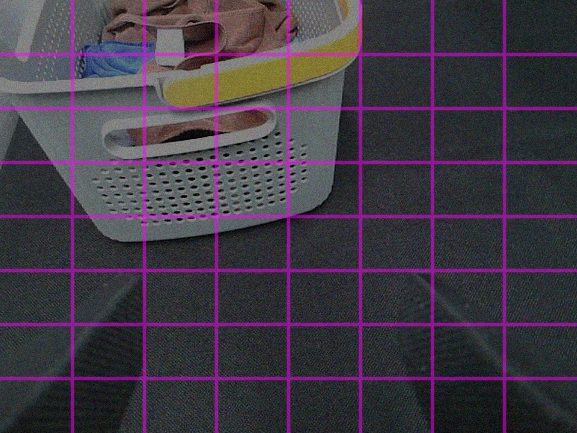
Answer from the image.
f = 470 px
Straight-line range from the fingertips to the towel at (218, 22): 40 cm.
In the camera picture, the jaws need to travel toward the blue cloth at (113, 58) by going up.
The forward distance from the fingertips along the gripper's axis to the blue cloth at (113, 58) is 41 cm.
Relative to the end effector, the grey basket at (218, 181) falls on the left.
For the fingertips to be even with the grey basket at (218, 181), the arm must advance 25 cm.
